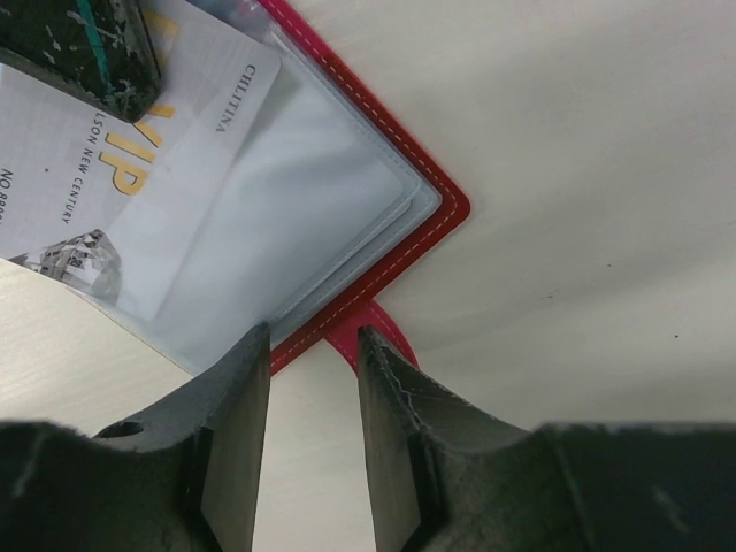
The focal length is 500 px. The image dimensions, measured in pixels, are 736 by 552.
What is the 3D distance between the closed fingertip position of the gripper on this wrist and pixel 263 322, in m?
0.015

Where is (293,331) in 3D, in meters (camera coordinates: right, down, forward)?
(-0.023, 0.017, 0.153)

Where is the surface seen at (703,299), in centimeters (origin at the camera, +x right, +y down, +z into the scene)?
(10.4, 0.7, 16.5)

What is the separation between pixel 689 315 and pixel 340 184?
0.396 ft

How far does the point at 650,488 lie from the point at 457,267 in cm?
12.4

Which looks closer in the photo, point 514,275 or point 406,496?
point 406,496

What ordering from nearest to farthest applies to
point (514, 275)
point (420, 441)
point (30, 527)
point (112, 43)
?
1. point (30, 527)
2. point (420, 441)
3. point (112, 43)
4. point (514, 275)

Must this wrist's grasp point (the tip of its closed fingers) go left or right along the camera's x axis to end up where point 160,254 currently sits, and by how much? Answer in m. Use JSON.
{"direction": "left", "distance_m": 0.042}

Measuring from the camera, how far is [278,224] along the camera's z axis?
0.437ft

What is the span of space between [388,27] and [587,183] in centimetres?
7.0

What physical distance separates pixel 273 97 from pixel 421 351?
9.5cm

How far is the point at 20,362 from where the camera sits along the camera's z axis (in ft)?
0.547

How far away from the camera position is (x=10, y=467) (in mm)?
30

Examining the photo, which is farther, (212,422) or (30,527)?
(212,422)

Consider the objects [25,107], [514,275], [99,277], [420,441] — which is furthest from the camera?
[514,275]

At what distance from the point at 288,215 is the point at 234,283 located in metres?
0.027

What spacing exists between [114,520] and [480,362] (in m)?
0.144

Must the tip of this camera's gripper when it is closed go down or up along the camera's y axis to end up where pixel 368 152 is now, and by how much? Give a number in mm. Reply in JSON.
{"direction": "up", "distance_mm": 48}

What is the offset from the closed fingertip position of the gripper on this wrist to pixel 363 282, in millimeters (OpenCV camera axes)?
(16, -15, 4)

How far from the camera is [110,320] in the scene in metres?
0.160

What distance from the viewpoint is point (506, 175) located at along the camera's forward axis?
14.2 cm

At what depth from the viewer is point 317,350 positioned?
16.9 cm

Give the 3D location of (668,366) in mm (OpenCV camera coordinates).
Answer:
(101, 30, 177)

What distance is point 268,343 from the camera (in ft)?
0.452

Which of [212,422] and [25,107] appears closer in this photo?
[212,422]

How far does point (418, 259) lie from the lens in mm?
154

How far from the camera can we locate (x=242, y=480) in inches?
3.75
